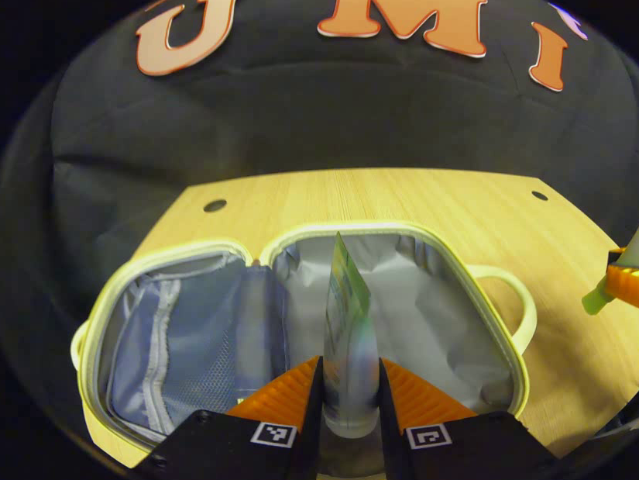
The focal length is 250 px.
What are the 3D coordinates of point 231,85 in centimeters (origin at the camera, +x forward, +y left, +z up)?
(45.8, 22.5, 41.8)

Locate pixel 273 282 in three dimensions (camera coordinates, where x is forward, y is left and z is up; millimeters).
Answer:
(278, 53, -55)

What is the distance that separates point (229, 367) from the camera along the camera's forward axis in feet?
0.686

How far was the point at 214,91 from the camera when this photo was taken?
466 millimetres

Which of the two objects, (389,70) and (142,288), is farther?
(389,70)

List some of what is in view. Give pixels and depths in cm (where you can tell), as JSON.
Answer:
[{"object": "green-and-white tube", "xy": [346, 335]}, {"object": "wooden table", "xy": [399, 195], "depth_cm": 53.9}]

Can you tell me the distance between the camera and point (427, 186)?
1.881 feet

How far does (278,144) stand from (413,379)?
0.648 meters

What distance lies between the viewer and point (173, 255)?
0.317 meters

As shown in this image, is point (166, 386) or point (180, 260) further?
point (180, 260)

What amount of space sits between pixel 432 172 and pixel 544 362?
0.624 metres

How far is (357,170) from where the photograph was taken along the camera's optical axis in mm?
664

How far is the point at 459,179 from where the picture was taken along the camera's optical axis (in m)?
0.611

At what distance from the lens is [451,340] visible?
0.233m

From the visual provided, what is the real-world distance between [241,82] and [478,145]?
665 millimetres

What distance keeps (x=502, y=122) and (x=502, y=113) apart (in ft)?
0.107

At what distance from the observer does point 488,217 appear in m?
0.459

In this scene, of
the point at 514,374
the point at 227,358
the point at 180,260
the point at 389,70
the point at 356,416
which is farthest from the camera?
the point at 389,70
